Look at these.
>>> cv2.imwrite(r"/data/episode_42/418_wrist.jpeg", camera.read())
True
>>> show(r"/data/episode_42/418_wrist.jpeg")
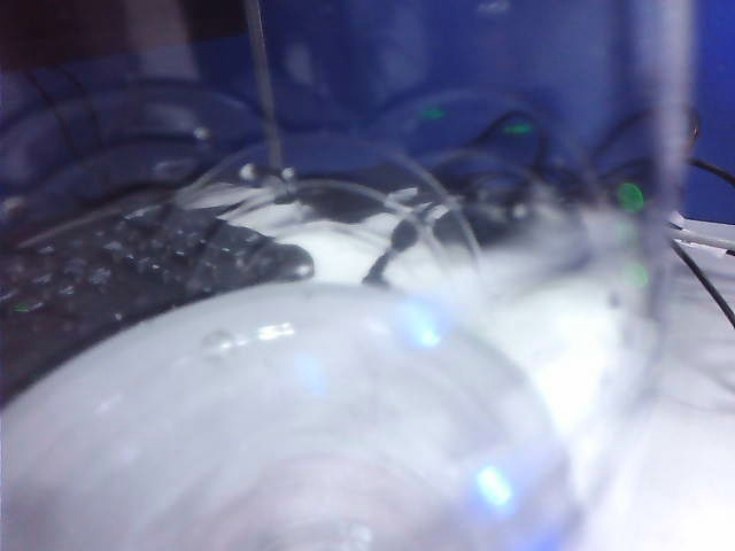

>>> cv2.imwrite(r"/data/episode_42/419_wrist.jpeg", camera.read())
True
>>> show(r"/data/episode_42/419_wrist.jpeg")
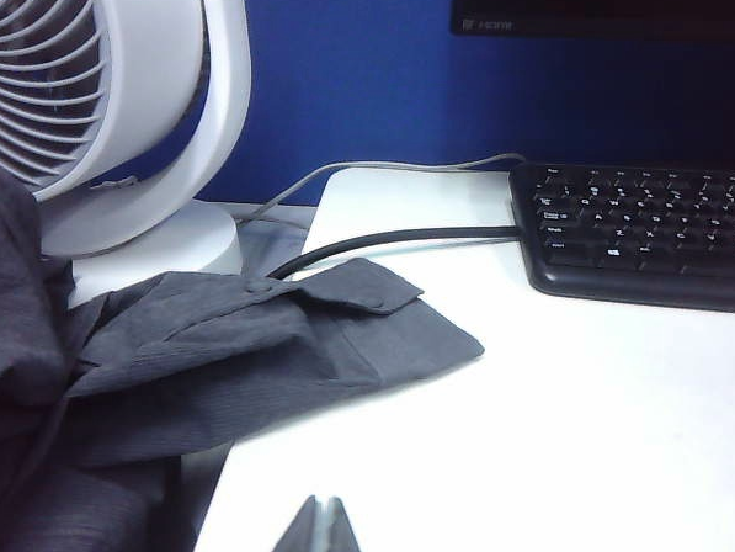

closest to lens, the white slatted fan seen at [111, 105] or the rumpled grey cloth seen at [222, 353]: rumpled grey cloth
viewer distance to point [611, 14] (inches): 14
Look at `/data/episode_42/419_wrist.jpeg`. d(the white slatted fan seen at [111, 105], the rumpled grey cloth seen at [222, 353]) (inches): 5
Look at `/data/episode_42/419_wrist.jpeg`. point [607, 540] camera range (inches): 8
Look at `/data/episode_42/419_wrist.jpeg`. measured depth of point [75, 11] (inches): 10
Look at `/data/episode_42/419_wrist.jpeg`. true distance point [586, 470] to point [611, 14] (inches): 11
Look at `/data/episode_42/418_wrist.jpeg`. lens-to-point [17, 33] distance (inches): 11
